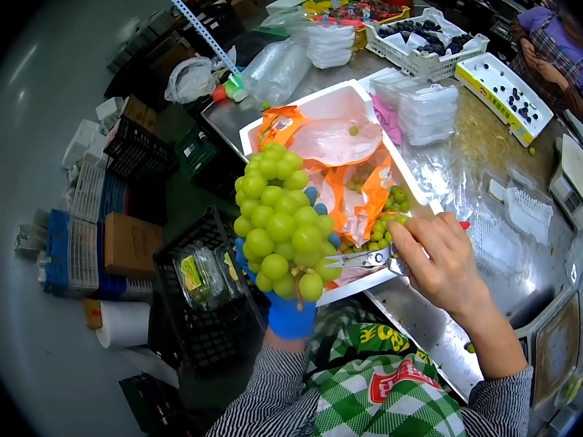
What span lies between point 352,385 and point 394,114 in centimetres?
68.7

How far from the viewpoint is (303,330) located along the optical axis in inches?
11.31

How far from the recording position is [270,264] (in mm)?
198

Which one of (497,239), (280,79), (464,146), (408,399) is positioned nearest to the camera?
(408,399)

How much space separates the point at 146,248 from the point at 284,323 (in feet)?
6.867

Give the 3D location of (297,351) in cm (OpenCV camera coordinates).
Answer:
(0.7, 19.3, 28.3)

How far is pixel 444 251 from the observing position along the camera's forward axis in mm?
170

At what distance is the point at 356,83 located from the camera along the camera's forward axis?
500mm

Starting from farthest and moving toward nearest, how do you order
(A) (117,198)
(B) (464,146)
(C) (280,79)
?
(A) (117,198), (C) (280,79), (B) (464,146)

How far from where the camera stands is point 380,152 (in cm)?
53.0

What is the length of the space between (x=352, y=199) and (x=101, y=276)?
207.0 cm

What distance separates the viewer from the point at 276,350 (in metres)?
0.277

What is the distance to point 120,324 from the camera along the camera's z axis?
1.366 m

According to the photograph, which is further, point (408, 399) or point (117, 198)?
point (117, 198)

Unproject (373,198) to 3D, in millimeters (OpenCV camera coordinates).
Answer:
(180, -44, 466)

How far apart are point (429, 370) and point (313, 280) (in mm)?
335

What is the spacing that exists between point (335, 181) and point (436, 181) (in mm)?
299

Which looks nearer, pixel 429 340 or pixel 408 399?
pixel 408 399

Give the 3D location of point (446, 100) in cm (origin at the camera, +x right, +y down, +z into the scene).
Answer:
(39.4, -30.7, 41.3)

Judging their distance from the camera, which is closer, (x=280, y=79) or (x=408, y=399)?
(x=408, y=399)

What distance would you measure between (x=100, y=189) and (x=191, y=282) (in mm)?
2022

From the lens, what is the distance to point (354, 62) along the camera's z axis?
0.762 m

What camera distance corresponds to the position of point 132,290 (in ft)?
5.625
